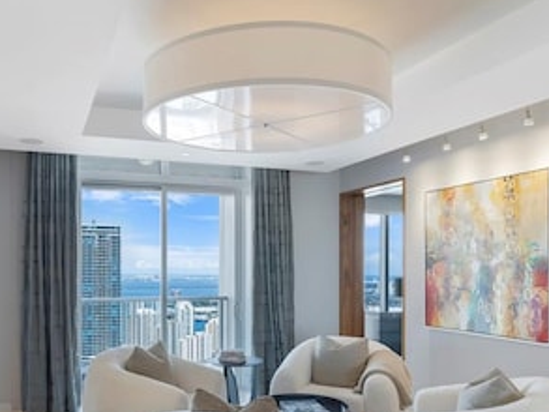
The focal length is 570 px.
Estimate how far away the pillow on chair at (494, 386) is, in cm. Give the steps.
Opposite edges: (457, 408), (518, 387)
True size ≈ 33.7 cm
Size in pixels = sqrt((518 - 457)^2 + (408 - 387)^2) = 65 px
Depth = focal length * true size / size in pixels = 570 * 33.7 / 65 = 295.5 cm
